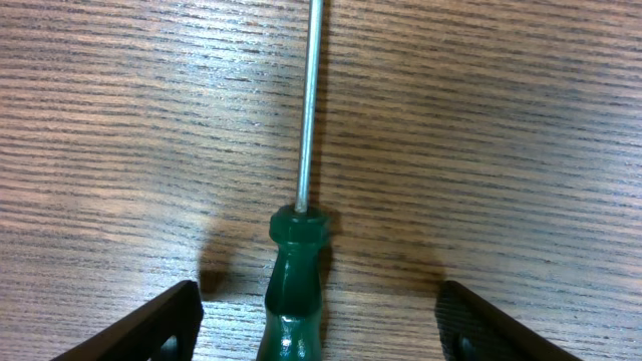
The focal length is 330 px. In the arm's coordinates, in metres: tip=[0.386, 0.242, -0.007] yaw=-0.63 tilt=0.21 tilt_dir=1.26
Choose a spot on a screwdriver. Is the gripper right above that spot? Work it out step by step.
Screwdriver: at (299, 224)
Spot straight below the gripper: (318, 296)
Offset right in the picture ≈ -0.004 m
Offset up in the picture ≈ 0.026 m
Picture right, in the arm's axes = (cos(yaw), sin(yaw)) = (cos(-0.63), sin(-0.63)) = (0.808, -0.589)
Picture up, in the arm's axes = (-sin(yaw), cos(yaw)) = (0.589, 0.808)
Move = offset right * picture right + offset up * picture up = -0.004 * (0.808, -0.589) + 0.026 * (0.589, 0.808) = (0.012, 0.023) m
New position = tip + move = (0.386, 0.242) + (0.012, 0.023) = (0.398, 0.265) m
Distance to move = sqrt(0.012^2 + 0.023^2) = 0.026 m
Lined up (within 0.02 m)? 0.026 >= 0.02, so no
